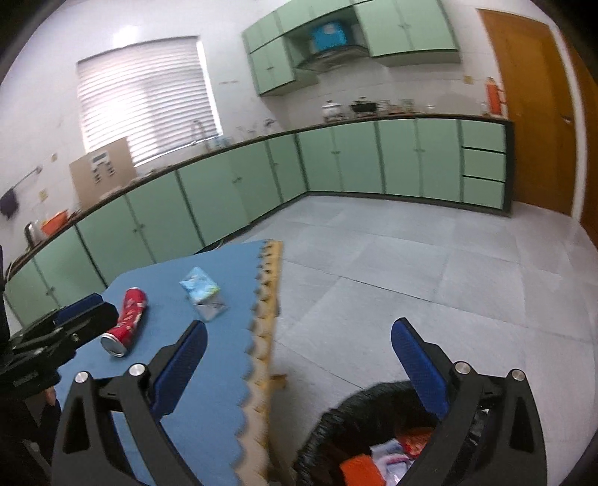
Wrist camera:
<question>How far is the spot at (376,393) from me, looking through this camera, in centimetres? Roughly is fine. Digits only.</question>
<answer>36</answer>
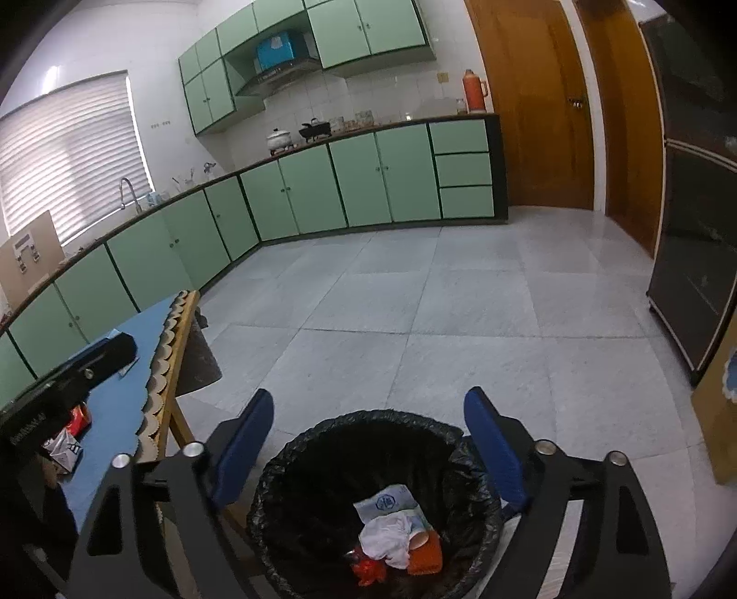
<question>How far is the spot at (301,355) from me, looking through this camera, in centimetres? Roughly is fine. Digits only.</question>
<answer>108</answer>
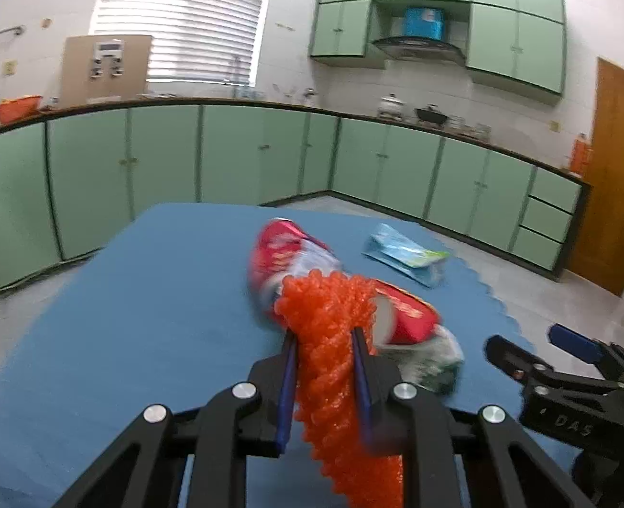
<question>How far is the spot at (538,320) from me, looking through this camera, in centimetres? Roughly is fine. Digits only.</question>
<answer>119</answer>
